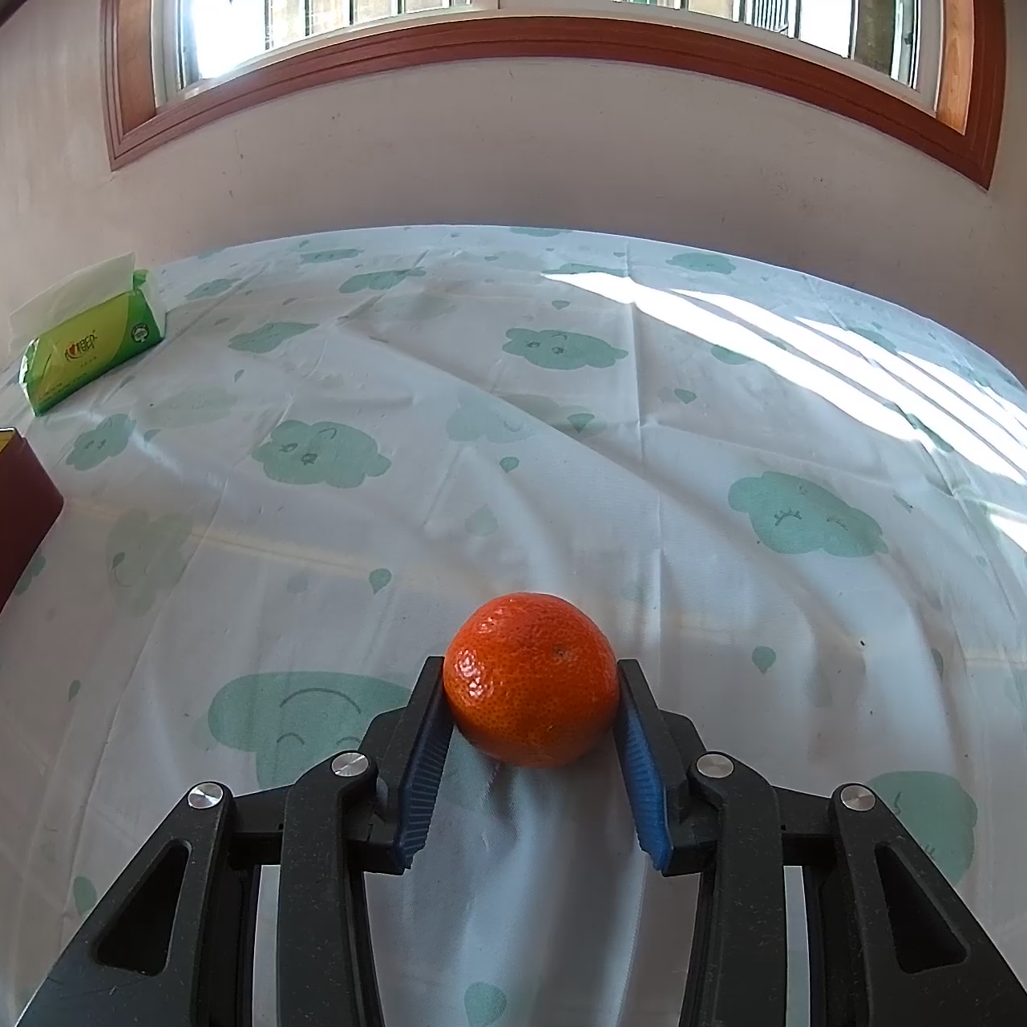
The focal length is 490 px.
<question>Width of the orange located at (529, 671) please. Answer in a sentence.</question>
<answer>The orange located at (529, 671) has a width of 3.8 cm.</answer>
